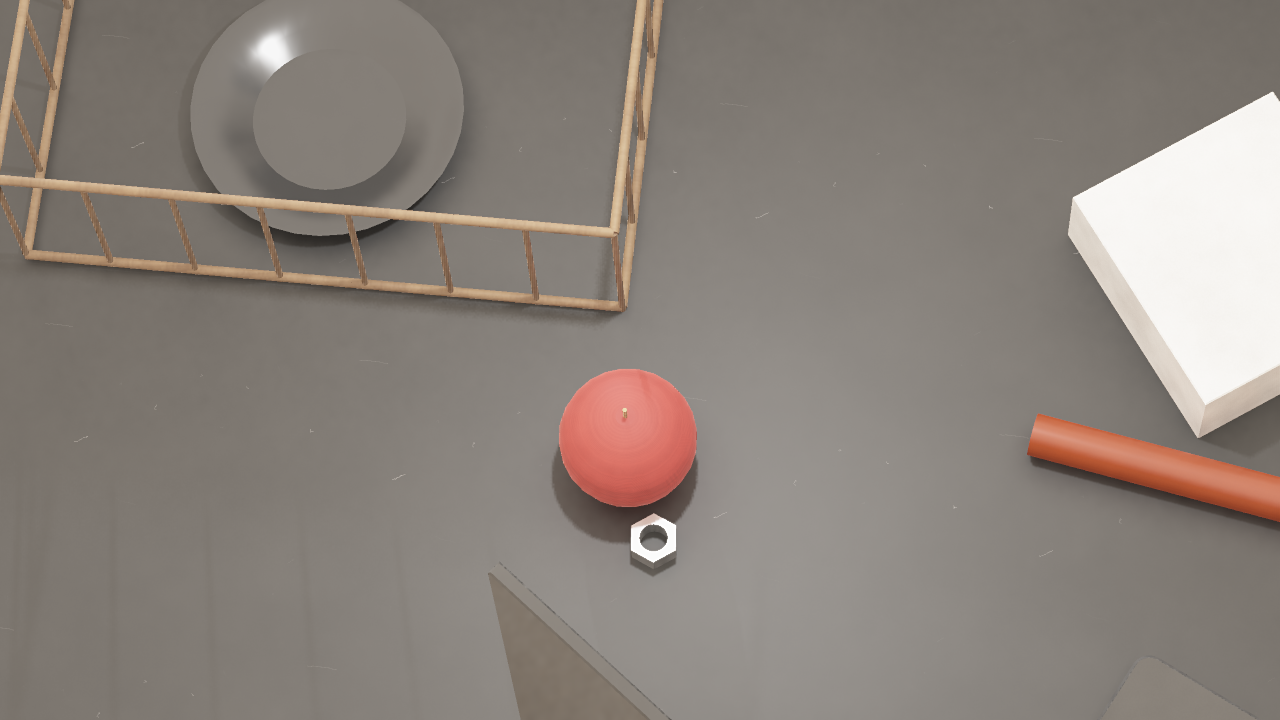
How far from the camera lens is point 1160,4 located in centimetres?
270.8

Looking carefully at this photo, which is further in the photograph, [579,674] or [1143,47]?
[1143,47]

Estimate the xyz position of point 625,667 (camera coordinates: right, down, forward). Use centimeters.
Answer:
(-0.8, 17.6, 257.4)

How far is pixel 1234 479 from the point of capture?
257.3 cm

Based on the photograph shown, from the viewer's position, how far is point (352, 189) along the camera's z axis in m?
2.68

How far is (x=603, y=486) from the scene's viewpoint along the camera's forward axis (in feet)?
8.39

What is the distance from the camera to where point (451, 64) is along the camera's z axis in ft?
8.83

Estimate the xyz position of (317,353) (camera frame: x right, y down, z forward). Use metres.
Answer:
(-0.190, -0.004, 2.649)

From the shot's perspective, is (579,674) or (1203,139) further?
(1203,139)

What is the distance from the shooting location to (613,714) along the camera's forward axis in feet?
7.14

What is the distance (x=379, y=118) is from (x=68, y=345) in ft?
0.76

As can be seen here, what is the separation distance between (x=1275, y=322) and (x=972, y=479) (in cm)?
19.6

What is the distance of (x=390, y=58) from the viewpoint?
2707 millimetres

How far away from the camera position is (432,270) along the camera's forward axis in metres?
2.67

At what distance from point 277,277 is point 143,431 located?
0.12 m

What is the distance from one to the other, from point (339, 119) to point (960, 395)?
409mm
